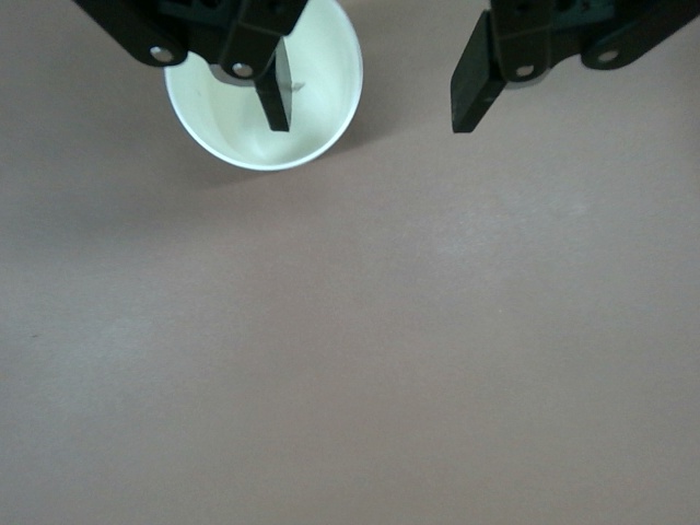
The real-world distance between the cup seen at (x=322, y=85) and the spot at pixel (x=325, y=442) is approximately 21.7cm.
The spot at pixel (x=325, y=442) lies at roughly 26.8cm from the camera.
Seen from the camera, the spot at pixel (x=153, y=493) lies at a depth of 26.6cm.
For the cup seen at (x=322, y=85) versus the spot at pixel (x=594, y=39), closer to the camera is the spot at pixel (x=594, y=39).
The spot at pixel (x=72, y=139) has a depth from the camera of 24.4cm.
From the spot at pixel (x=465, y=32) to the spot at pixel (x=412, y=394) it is 22.3cm.
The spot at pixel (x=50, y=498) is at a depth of 26.3cm.
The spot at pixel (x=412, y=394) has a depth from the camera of 26.8cm.
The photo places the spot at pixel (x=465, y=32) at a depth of 25.0cm.
